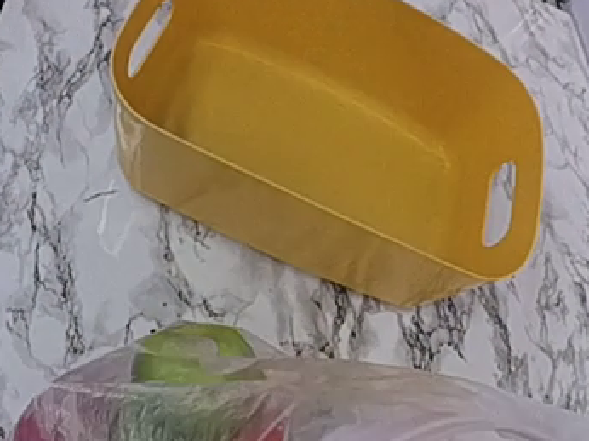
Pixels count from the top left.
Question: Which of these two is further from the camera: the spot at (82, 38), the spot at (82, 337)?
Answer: spot at (82, 38)

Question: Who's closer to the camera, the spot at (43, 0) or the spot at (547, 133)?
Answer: spot at (43, 0)

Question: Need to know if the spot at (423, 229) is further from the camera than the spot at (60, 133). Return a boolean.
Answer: true

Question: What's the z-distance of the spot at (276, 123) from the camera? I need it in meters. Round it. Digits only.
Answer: 0.49

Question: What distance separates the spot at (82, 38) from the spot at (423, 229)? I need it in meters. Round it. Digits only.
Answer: 0.34

